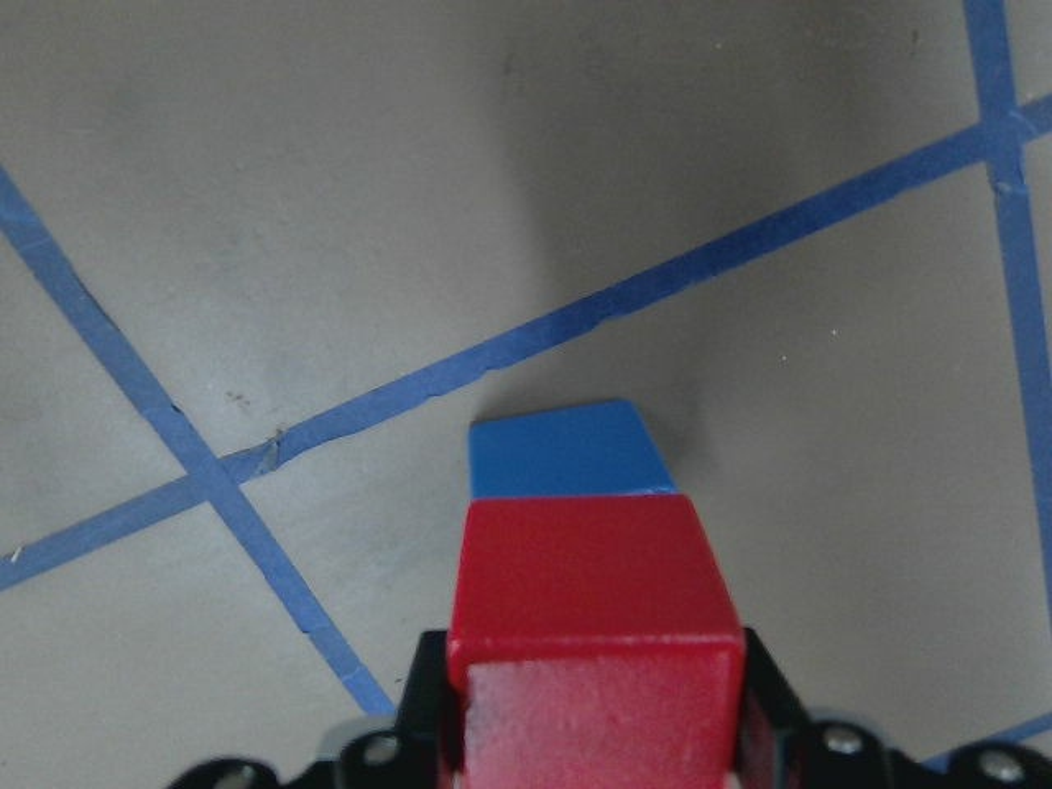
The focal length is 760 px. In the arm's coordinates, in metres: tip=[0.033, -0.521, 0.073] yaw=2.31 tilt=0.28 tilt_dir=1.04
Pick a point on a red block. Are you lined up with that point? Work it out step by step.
Red block: at (597, 648)
Spot straight below the gripper: (585, 669)
Gap right in the picture ≈ -0.001 m
Gap up in the picture ≈ 0.024 m
Picture right, in the arm's axes = (cos(yaw), sin(yaw)) = (cos(2.31), sin(2.31)) = (-0.674, 0.739)
Picture up, in the arm's axes = (-sin(yaw), cos(yaw)) = (-0.739, -0.674)
Move = gap right × picture right + gap up × picture up = -0.001 × (-0.674, 0.739) + 0.024 × (-0.739, -0.674) = (-0.017, -0.017) m
Target = tip + move = (0.033, -0.521) + (-0.017, -0.017) = (0.016, -0.538) m
Distance to move = √((-0.017)² + (-0.017)²) = 0.024 m
Lined up (within 0.02 m)? 0.024 ≥ 0.02, so no
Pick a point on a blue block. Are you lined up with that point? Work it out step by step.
Blue block: at (585, 451)
Spot straight below the gripper: (585, 669)
Gap right in the picture ≈ 0.009 m
Gap up in the picture ≈ 0.026 m
Picture right, in the arm's axes = (cos(yaw), sin(yaw)) = (cos(2.31), sin(2.31)) = (-0.674, 0.739)
Picture up, in the arm's axes = (-sin(yaw), cos(yaw)) = (-0.739, -0.674)
Move = gap right × picture right + gap up × picture up = 0.009 × (-0.674, 0.739) + 0.026 × (-0.739, -0.674) = (-0.025, -0.011) m
Target = tip + move = (0.033, -0.521) + (-0.025, -0.011) = (0.008, -0.532) m
Distance to move = √((-0.025)² + (-0.011)²) = 0.027 m
Lined up (within 0.02 m)? 0.027 ≥ 0.02, so no
